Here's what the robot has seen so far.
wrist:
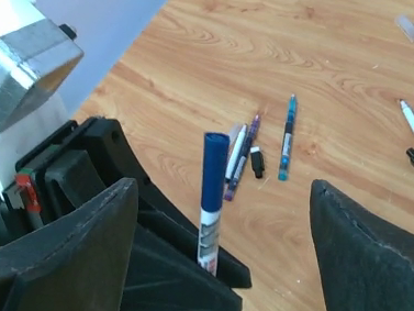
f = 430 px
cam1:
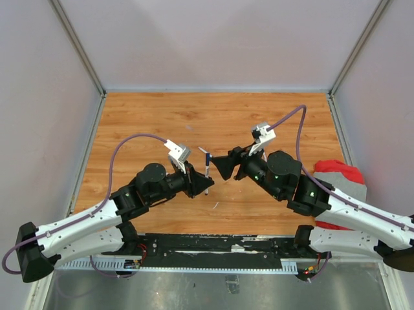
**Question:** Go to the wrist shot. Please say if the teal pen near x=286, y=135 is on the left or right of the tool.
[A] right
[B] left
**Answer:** [A]

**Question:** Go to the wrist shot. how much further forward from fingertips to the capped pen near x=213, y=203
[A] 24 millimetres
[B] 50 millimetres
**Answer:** [A]

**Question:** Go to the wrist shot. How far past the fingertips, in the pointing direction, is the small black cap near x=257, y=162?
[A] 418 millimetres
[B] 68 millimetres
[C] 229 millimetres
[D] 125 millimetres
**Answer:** [C]

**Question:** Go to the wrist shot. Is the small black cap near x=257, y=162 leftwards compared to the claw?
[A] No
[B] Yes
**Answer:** [A]

